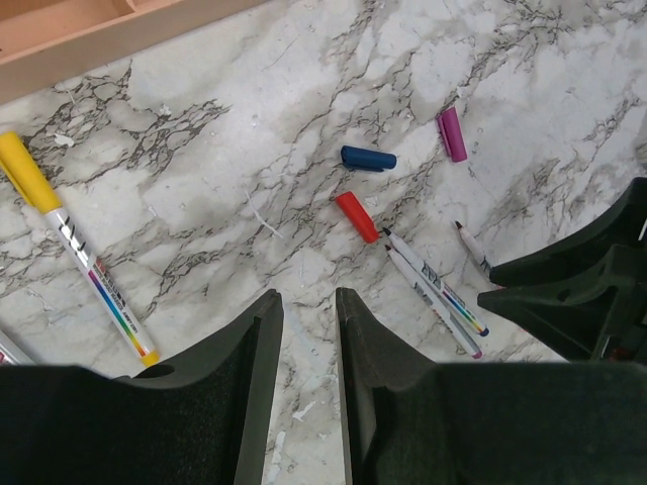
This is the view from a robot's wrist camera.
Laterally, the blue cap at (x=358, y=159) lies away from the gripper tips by 3.0 cm to the right.
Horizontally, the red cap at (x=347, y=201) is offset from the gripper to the right.
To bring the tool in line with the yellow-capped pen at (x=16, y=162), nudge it left.
